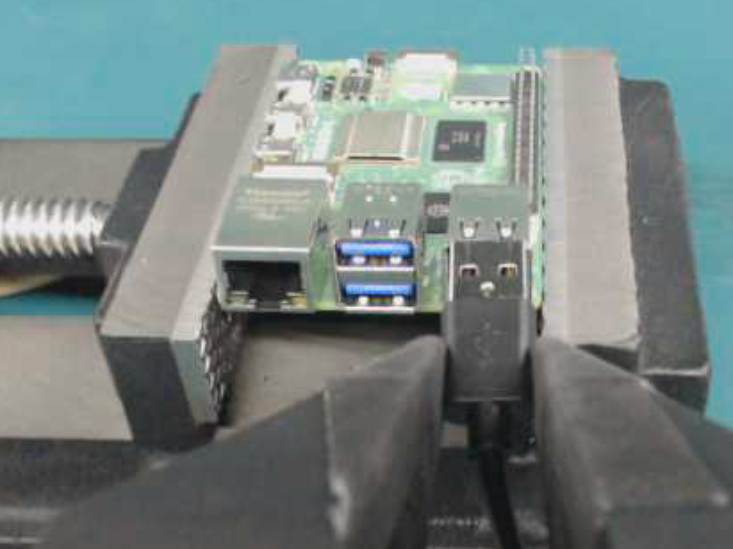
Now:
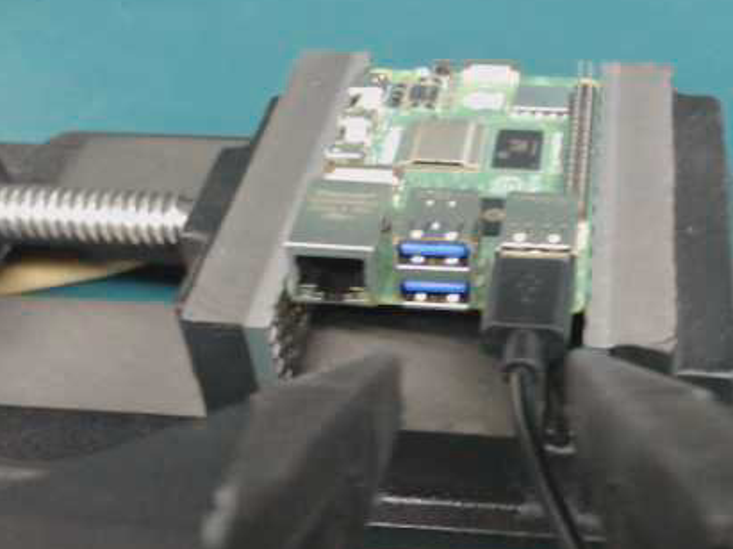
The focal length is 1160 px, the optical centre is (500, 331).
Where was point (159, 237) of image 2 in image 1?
[74, 247]
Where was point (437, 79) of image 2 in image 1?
[370, 70]
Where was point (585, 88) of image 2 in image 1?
[528, 75]
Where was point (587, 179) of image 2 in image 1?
[535, 169]
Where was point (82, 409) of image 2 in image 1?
out of view
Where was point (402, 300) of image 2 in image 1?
[342, 305]
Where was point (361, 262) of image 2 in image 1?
[296, 265]
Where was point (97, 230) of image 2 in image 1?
[5, 242]
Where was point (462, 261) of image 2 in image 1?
[407, 260]
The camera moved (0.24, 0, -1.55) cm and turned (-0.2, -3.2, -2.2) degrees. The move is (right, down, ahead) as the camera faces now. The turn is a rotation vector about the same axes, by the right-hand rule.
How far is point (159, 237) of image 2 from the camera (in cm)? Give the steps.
Same point in image 1: (74, 247)
Lens distortion: small
Corrected for the turn = (74, 247) rotated by (0.2, 3.2, 2.2) degrees = (150, 230)
Disparity in x = 150 - 159 = -9 px, too small to triangulate
Depth ≈ 25.6 cm
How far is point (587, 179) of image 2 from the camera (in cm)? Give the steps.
Same point in image 1: (535, 169)
Lens distortion: small
Corrected for the turn = (535, 169) rotated by (0.2, 3.2, 2.2) degrees = (606, 167)
Disparity in x = 606 - 587 = 19 px
Pixels from centre = 606 - 500 = 106 px
Depth = (focal length * move right - pixels from centre * move ahead) / disparity = (1160 * 0.24 - 106 * (-1.55)) / 19 = (278.4 - (-164.3)) / 19 = 442.7 / 19 = 23.3 cm
